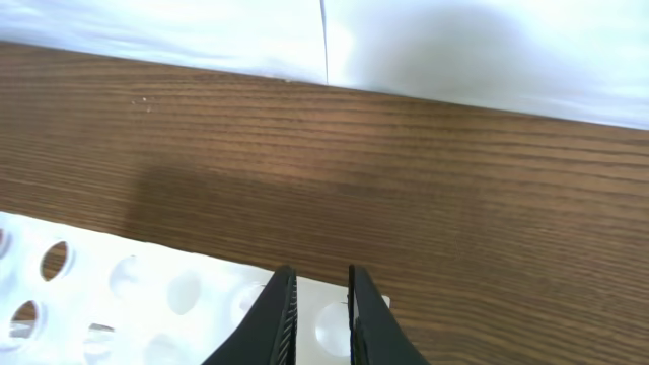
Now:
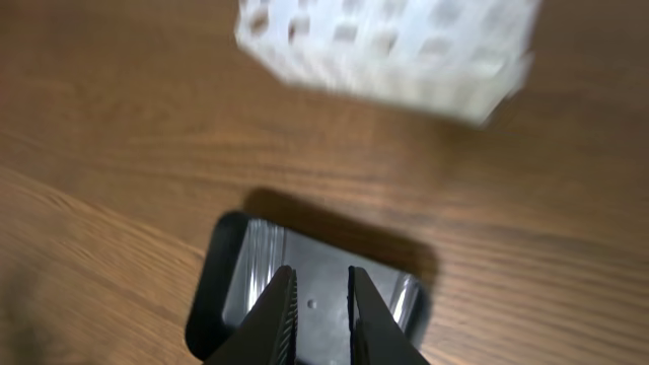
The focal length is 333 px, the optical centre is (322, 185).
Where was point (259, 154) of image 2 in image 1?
out of view
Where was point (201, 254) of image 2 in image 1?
out of view
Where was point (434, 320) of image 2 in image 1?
out of view
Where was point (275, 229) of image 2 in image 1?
out of view
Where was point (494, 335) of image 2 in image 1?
out of view
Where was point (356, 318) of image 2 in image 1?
on the gripper
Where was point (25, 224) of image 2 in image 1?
out of view
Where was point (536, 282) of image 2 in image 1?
out of view
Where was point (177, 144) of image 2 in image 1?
out of view
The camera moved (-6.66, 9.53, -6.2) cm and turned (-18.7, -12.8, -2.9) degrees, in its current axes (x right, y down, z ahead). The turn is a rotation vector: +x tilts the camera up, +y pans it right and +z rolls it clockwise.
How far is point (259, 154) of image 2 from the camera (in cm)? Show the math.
Match in image 1: out of view, so can't triangulate
Depth by eye: about 32.4 cm
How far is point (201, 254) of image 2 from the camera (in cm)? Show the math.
Match in image 1: out of view, so can't triangulate
Depth by eye: about 33.5 cm
